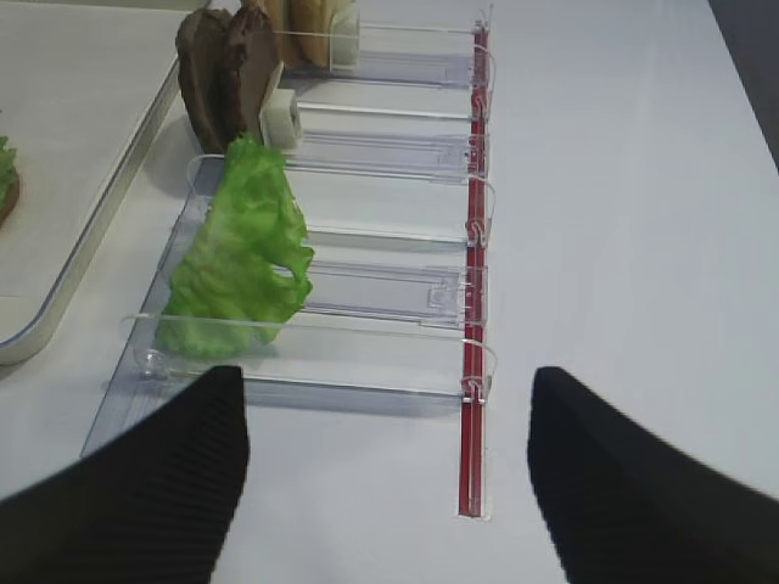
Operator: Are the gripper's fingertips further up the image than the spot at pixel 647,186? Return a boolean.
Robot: false
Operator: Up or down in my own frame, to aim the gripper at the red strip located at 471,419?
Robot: down
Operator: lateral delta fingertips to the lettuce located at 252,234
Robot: 6.5 cm to the left
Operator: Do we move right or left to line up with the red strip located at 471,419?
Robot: right
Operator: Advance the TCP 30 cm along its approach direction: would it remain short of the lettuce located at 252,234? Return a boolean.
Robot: false
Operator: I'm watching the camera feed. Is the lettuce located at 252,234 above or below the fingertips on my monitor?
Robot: above
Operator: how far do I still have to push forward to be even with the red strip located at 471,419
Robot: ~14.5 cm
